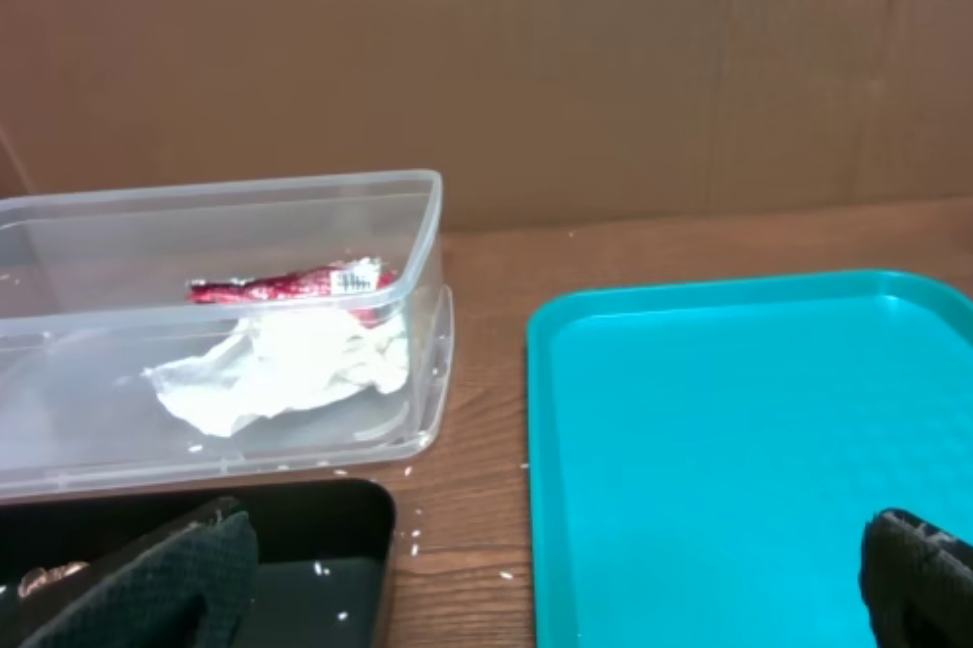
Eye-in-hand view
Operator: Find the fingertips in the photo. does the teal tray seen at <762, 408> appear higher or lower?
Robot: higher
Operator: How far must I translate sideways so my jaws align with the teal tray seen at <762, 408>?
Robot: 11.6 centimeters to the right
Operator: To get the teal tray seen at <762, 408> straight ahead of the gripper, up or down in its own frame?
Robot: down
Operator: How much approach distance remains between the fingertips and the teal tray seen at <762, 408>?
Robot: 23.5 centimeters
